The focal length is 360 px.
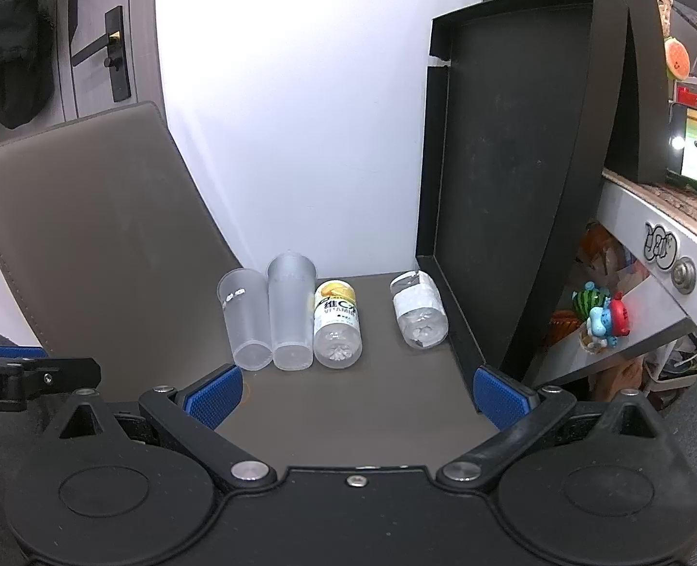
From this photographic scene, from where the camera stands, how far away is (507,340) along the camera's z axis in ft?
1.064

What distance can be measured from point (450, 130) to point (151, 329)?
1.563ft

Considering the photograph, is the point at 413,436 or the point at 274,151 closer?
the point at 413,436

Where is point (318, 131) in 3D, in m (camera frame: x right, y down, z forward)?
(-0.046, -0.227, 0.506)

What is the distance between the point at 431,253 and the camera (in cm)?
60.3

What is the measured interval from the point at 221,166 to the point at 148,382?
352 mm

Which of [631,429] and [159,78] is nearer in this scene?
[631,429]

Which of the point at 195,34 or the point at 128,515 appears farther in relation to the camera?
the point at 195,34

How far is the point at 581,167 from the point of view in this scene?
19.6 cm

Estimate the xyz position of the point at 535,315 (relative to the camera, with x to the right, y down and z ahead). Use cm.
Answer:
(15.8, 2.7, 27.5)

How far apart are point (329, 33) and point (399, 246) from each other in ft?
1.207

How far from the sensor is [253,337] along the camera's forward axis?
1.443 feet

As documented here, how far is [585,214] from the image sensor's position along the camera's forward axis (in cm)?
21.6

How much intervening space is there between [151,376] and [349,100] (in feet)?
1.495

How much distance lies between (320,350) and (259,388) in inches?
3.59

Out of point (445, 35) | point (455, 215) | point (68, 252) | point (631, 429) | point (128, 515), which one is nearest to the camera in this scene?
point (128, 515)

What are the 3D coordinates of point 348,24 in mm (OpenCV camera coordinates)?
(-2, -353, 399)

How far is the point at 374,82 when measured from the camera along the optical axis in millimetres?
453

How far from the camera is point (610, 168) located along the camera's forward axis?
8.37 inches

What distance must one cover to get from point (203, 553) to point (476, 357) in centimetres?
39.9

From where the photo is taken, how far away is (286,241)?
621mm

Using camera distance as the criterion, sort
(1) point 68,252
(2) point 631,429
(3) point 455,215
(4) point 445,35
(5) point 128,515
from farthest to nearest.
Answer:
(3) point 455,215 > (4) point 445,35 > (1) point 68,252 > (2) point 631,429 > (5) point 128,515

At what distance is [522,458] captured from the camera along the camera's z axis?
2.39 inches
